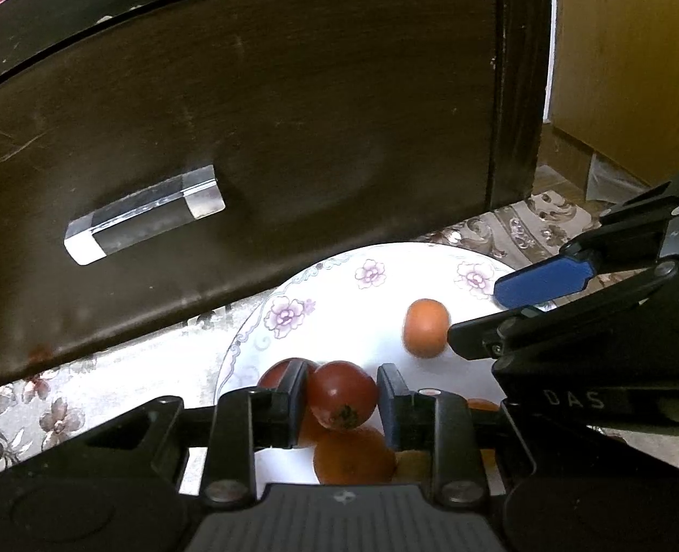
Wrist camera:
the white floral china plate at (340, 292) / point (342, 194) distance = 6 cm
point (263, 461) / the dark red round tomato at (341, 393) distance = 6 cm
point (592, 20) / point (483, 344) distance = 73 cm
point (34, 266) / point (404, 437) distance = 22 cm
